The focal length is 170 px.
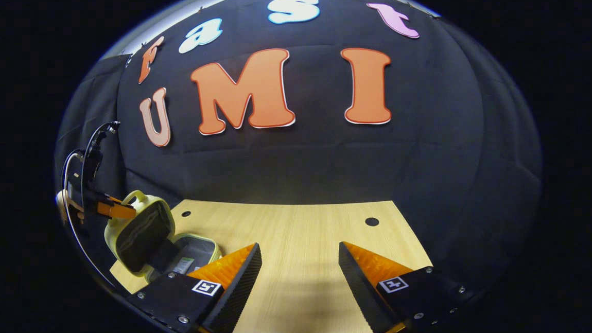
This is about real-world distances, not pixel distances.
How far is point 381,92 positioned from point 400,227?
535 millimetres

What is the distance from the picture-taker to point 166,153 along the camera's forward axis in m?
0.616

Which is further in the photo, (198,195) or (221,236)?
(198,195)

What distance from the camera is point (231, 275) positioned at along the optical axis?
0.281 feet

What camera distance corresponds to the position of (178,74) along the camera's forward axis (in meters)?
0.435

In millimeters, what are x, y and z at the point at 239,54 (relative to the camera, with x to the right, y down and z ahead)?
(-187, -428, 410)

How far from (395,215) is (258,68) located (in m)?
0.770

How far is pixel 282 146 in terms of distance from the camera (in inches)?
22.39

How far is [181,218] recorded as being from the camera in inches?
24.59

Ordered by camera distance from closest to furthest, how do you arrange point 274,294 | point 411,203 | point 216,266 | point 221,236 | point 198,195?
point 216,266, point 274,294, point 221,236, point 411,203, point 198,195

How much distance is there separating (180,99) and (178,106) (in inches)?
1.40

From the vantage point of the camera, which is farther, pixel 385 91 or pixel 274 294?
pixel 385 91

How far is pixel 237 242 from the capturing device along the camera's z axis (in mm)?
491

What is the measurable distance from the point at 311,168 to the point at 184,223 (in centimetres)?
63.4

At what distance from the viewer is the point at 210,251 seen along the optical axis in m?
0.404

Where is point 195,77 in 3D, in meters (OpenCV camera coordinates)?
(-0.367, -0.379, 0.444)

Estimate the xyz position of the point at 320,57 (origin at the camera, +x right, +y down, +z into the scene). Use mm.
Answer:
(78, -391, 411)

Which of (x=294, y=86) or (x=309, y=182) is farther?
(x=309, y=182)

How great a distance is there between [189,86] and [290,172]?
55.8 cm

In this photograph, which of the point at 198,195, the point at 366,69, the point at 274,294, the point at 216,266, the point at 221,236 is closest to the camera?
the point at 216,266

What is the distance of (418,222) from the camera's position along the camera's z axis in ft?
2.082

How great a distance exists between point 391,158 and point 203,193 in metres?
0.855

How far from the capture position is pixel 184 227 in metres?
0.565
